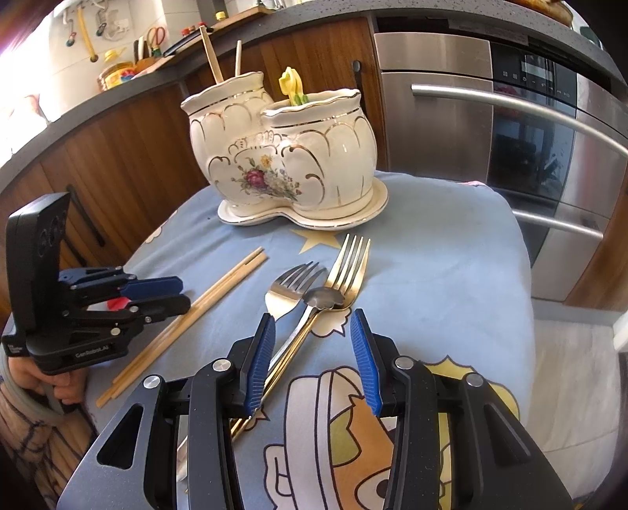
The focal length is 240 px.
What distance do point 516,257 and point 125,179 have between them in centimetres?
64.3

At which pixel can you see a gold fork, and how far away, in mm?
(351, 267), 176 mm

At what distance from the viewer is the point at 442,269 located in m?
0.16

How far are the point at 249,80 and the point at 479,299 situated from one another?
24.3 centimetres

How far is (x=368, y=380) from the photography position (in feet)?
0.26

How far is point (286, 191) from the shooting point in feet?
0.62

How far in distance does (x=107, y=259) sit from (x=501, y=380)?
61.4 cm

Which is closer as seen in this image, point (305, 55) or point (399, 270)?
point (399, 270)

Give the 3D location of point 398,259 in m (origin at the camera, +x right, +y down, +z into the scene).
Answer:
(0.065, 0.000, 0.178)

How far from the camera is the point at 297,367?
0.13 m

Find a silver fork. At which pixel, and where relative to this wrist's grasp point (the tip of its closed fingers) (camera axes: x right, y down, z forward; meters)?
[291,286], offset (-0.017, -0.018, 0.036)

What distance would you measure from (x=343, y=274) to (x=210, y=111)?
0.561ft

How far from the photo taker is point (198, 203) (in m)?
0.31

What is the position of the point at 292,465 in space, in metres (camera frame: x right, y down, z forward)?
(-0.012, 0.106, 0.090)

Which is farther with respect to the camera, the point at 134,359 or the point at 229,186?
the point at 229,186

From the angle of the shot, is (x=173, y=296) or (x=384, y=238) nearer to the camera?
(x=173, y=296)

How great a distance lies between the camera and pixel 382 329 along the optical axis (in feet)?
0.46

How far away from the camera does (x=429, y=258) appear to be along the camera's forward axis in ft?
0.56

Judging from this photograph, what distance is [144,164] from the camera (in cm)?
41.8
